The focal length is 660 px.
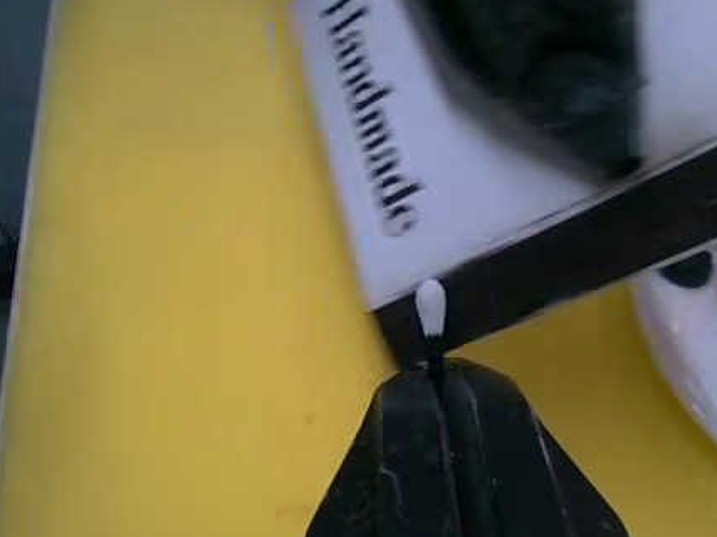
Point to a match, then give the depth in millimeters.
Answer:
(430, 318), 112 millimeters

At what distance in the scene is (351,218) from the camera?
0.437 feet

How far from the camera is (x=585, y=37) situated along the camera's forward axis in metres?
0.094

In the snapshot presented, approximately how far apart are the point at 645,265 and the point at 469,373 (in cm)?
2.8

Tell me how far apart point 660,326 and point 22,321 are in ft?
0.554

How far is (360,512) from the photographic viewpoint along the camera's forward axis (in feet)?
0.217

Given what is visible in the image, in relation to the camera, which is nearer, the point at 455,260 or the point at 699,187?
the point at 699,187

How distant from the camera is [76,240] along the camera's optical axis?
0.594 feet

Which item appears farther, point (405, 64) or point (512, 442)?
point (405, 64)

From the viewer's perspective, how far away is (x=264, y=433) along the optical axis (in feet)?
0.517

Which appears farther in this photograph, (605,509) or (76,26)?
(76,26)

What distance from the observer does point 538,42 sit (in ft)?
0.317

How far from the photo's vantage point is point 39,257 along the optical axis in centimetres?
17.8

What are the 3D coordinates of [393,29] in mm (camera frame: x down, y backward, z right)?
(-45, -128, 7)

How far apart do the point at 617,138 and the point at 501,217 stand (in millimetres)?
21

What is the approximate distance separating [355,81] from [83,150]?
0.328 feet

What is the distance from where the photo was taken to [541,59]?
0.096 meters

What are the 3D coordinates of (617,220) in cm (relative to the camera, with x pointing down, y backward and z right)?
(-0.7, -9.2, 3.6)
